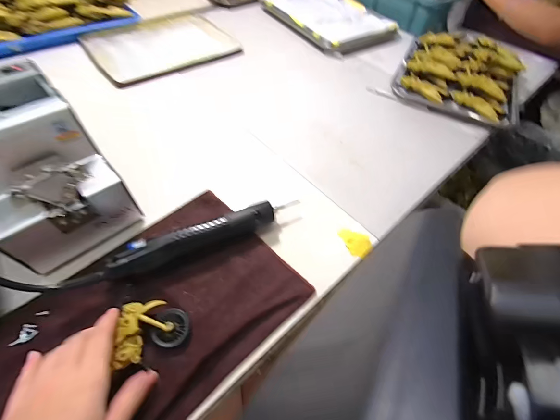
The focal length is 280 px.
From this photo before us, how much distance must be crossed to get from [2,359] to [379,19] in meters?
0.970

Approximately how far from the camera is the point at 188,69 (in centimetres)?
61.2

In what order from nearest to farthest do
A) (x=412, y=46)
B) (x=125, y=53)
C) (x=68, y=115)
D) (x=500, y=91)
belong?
(x=68, y=115)
(x=500, y=91)
(x=125, y=53)
(x=412, y=46)

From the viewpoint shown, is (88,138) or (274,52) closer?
(88,138)

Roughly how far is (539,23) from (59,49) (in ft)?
3.642

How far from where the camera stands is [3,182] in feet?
0.980

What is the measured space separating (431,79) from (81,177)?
671mm

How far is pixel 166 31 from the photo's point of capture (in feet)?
2.289

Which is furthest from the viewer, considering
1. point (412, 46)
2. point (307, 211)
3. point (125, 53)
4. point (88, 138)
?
point (412, 46)

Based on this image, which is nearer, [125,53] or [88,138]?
[88,138]

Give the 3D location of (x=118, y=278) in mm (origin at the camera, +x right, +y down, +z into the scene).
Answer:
(-170, 73, 302)

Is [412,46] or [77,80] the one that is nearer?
[77,80]

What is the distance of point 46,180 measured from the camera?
0.286 meters

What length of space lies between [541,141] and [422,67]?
15.39 inches

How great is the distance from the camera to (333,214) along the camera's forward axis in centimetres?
40.2

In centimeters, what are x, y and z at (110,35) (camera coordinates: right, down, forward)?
(-40.1, -41.4, 66.9)

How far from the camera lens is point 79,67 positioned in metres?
0.565

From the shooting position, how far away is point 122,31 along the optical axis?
68.5 centimetres

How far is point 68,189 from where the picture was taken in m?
0.303

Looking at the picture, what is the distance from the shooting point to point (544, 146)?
665 mm

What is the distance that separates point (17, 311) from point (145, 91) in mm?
440

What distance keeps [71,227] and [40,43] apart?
1.820ft

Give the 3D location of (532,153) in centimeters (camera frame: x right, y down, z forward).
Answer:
(65.5, -14.7, 68.2)
